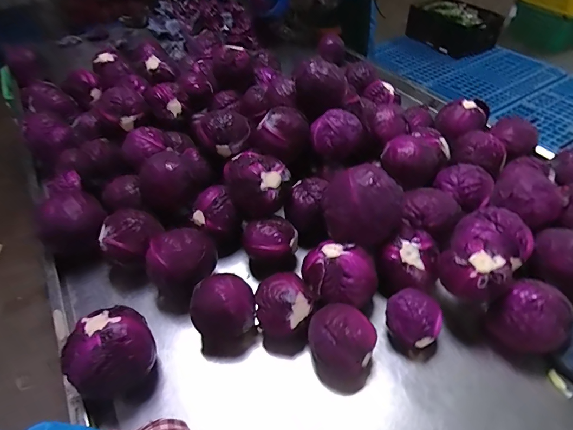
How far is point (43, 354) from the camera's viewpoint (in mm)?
1500

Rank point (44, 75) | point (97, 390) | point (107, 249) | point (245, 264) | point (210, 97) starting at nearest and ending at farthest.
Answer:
point (97, 390)
point (107, 249)
point (245, 264)
point (210, 97)
point (44, 75)

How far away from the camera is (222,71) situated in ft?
3.333

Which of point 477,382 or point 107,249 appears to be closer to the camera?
point 477,382

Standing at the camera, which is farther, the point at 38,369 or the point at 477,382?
the point at 38,369

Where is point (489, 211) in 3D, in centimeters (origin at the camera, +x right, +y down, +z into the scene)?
(35.9, -0.6, 64.9)

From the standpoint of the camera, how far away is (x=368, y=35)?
1.507m

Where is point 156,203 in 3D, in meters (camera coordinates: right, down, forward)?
(-0.269, -0.023, 0.757)

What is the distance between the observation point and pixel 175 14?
1.722m

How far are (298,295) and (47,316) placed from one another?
1.429 m

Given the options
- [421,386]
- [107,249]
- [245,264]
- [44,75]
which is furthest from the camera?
[44,75]

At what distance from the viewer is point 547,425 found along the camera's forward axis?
0.525 m

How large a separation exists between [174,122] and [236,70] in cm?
26.7

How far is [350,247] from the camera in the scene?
62.1 cm

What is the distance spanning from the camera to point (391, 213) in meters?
0.625

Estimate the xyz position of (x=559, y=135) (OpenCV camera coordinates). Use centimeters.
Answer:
(163.5, -47.5, 219.4)

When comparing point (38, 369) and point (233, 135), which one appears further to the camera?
point (38, 369)

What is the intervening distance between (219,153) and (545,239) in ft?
2.104

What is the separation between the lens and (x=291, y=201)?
0.716 meters

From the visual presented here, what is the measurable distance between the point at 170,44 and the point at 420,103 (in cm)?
98.9

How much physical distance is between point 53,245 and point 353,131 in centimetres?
64.7

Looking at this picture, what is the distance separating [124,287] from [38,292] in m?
1.074

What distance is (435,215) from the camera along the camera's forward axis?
0.680 meters
